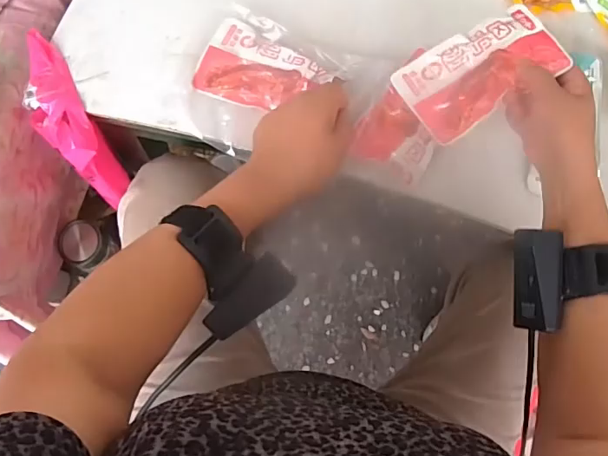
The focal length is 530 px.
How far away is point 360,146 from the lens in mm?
466

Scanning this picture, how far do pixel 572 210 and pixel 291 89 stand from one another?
258 mm

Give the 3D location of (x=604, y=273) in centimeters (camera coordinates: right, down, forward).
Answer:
(21.3, 2.3, 33.3)

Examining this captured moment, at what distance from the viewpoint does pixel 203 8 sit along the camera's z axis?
51.3 centimetres

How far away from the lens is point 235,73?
1.564ft

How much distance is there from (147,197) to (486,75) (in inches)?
12.42

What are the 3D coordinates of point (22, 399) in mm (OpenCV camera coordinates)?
(-156, 88, 252)

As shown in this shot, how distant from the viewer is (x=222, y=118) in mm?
468

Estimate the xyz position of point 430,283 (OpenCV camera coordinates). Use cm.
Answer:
(23.1, 9.7, 95.2)

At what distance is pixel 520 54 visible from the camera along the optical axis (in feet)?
1.301

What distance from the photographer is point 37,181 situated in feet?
1.983

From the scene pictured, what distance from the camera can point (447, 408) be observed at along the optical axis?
47.6cm

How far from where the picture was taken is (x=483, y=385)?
18.47 inches

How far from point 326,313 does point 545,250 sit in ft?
1.975

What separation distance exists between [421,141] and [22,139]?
1.445 feet

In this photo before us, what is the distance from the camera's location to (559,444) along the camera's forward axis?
0.313 metres
